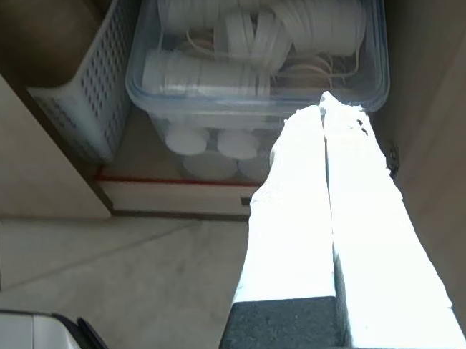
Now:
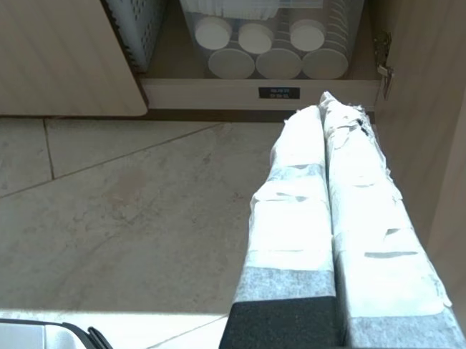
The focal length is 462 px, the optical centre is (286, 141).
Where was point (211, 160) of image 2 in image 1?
[185, 269]
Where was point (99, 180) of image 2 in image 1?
[53, 293]
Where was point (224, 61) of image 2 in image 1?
[201, 161]
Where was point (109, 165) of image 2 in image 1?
[66, 273]
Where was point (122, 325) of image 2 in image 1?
out of view
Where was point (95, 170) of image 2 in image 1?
[49, 280]
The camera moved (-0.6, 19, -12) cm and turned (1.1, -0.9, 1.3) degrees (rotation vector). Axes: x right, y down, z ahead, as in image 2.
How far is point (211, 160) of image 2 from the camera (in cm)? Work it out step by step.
Same point in image 1: (185, 269)
Lens distortion: small
Corrected for the turn = (185, 269) rotated by (-1.1, 0.9, -1.3) degrees = (195, 280)
Parallax in y = 280 - 160 = 120 px
Pixels from centre = 280 - 141 = 139 px
Depth = (focal length × move down - pixels from centre × move ahead) / parallax = (462 × 19 - 139 × (-12)) / 120 = (8778 - (-1668)) / 120 = 10446 / 120 = 87.0 cm
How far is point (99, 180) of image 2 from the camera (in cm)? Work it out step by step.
Same point in image 1: (53, 293)
Lens distortion: small
Corrected for the turn = (53, 293) rotated by (-1.1, 0.9, -1.3) degrees = (64, 307)
Parallax in y = 307 - 180 = 127 px
Pixels from centre = 307 - 141 = 166 px
Depth = (focal length × move down - pixels from centre × move ahead) / parallax = (462 × 19 - 166 × (-12)) / 127 = (8778 - (-1992)) / 127 = 10770 / 127 = 84.8 cm
